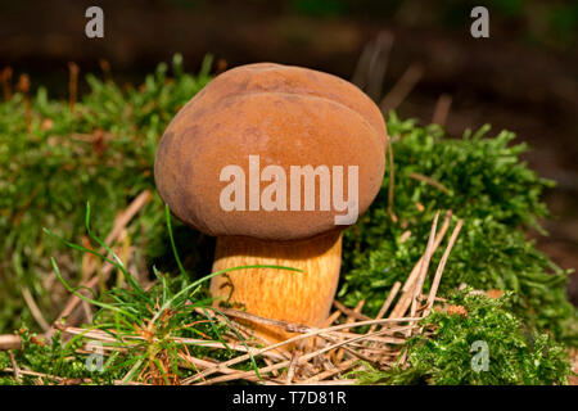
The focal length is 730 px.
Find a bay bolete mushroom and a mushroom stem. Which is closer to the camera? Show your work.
Bay bolete mushroom: pixel (275, 181), depth ≈ 16.5 cm
Mushroom stem: pixel (279, 283), depth ≈ 18.9 cm
Depths: 16.5 < 18.9
Answer: bay bolete mushroom
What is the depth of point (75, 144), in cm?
26.2
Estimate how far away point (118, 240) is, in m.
0.244
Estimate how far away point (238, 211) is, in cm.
16.8
